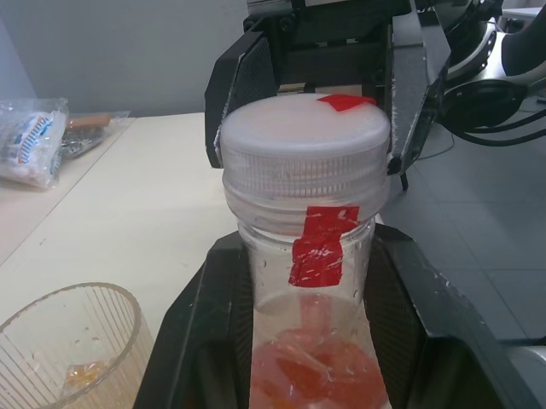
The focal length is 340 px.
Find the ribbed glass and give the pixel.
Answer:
(64, 340)

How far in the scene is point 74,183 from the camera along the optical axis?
46.5 cm

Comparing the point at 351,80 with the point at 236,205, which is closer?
the point at 236,205

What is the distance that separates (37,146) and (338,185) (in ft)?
1.670

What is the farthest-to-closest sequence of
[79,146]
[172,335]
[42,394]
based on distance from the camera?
1. [79,146]
2. [42,394]
3. [172,335]

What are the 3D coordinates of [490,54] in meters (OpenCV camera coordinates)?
(0.155, -0.107, 0.240)

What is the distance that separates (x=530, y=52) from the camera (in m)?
0.231

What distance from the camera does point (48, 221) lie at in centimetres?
39.1

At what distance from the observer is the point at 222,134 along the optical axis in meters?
0.074

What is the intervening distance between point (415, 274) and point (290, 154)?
0.108 ft

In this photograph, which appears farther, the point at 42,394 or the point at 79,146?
the point at 79,146

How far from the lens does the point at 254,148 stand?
66mm

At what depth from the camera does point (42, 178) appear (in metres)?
0.444

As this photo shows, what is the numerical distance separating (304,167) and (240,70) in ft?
0.169

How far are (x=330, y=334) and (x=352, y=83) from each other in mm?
88

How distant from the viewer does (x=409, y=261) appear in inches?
2.65

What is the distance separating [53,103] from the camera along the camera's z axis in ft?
1.564

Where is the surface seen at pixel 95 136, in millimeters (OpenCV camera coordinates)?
(-298, -113, 561)
